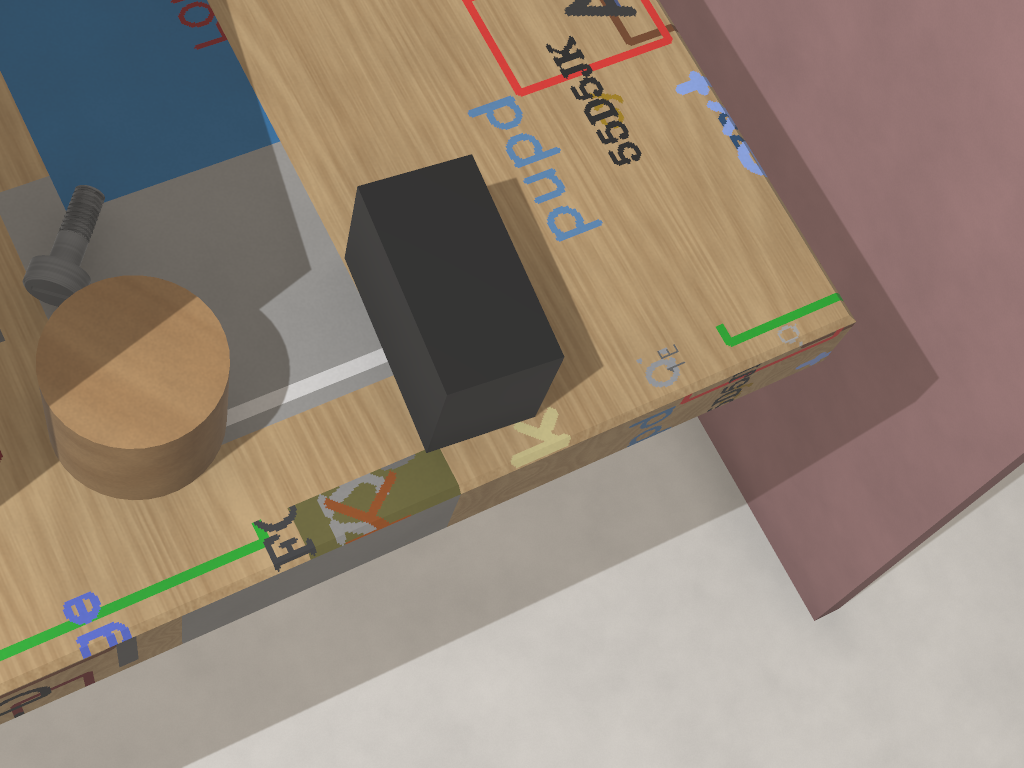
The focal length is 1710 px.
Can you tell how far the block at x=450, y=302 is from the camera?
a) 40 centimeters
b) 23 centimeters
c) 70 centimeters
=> a) 40 centimeters
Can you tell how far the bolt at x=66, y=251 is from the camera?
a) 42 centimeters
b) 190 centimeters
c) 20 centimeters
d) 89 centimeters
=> a) 42 centimeters
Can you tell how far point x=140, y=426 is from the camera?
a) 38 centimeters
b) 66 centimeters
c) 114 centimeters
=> a) 38 centimeters
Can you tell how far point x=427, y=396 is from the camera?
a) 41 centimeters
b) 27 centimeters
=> a) 41 centimeters
